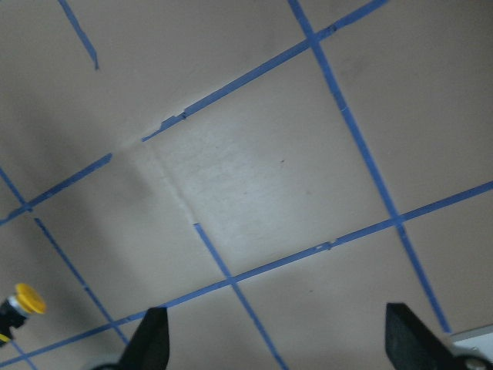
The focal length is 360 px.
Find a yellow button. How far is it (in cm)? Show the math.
Pixel: (29, 300)
Edges: (16, 284), (40, 313)
Apparent span = √((40 − 16)² + (313 − 284)²) = 38 px
Real span ≈ 4.6 cm
Distance = focal length × real span / apparent span = 360 × 4.6 / 38 = 43.6 cm
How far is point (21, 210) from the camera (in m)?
0.568
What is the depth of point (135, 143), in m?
0.486
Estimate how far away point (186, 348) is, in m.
0.602
